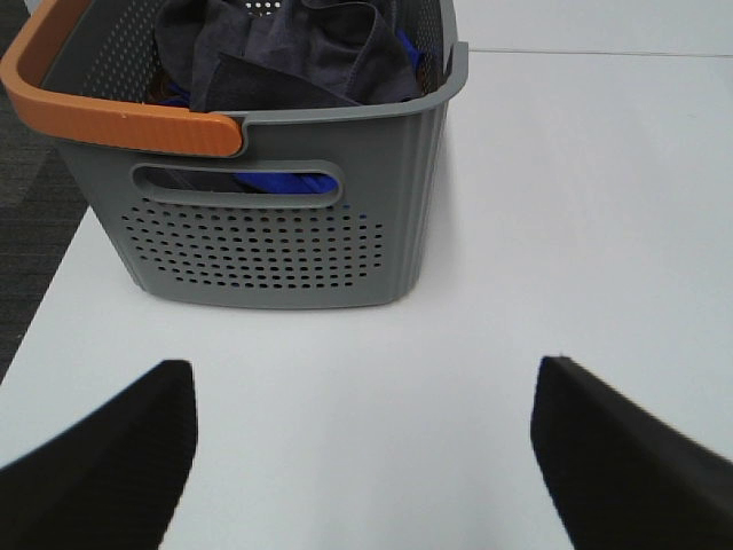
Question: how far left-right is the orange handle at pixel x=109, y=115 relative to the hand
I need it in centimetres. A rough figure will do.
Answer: 13 centimetres to the left, approximately.

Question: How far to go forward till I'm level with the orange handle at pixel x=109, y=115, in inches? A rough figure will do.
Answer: 8 inches more.

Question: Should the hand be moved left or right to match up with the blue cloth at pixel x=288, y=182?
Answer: Left, judging by the image.

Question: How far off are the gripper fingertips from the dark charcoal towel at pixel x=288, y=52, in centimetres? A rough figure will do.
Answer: It measures 43 centimetres.

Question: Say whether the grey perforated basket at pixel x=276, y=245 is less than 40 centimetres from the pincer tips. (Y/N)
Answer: Y.

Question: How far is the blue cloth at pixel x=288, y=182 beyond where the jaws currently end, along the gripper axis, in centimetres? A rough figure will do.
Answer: 33 centimetres from the fingertips.

